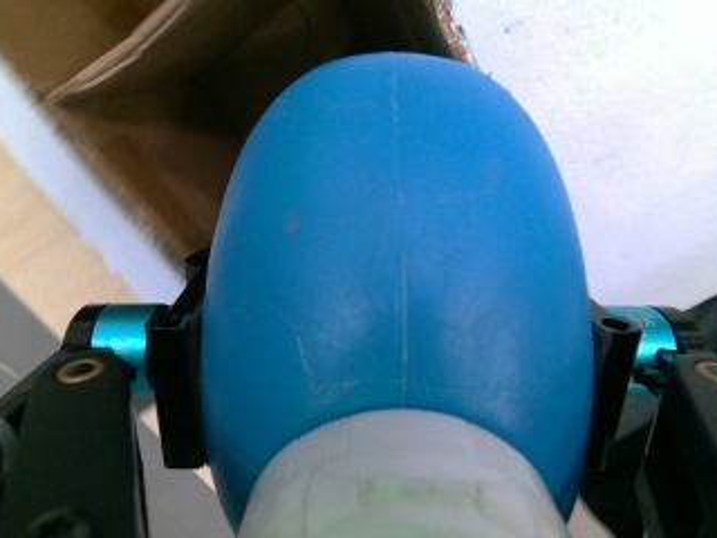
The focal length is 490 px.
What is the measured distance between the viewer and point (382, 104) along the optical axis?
0.267 ft

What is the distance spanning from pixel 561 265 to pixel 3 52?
0.137m

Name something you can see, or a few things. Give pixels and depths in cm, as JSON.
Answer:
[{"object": "bottle", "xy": [402, 270], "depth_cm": 7.2}]

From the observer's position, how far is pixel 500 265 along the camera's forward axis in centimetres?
7.5

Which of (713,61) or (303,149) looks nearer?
(303,149)

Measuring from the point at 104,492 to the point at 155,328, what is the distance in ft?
0.109

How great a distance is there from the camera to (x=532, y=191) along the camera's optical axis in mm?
81

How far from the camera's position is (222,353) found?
0.076 metres

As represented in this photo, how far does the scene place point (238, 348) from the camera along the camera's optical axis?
74 mm

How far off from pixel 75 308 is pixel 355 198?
318 mm

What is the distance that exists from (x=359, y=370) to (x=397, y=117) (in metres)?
0.041

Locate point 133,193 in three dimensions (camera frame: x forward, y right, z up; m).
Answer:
(0.135, -0.064, 0.021)

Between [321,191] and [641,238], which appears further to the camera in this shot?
[641,238]

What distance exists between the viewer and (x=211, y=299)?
79 mm

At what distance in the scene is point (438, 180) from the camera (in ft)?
0.252

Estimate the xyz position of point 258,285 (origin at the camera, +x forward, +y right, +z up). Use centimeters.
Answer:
(7.4, -1.5, -0.3)

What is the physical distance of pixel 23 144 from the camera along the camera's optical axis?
11.04 inches

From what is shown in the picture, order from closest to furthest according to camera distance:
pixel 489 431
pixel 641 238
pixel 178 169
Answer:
pixel 489 431 < pixel 178 169 < pixel 641 238
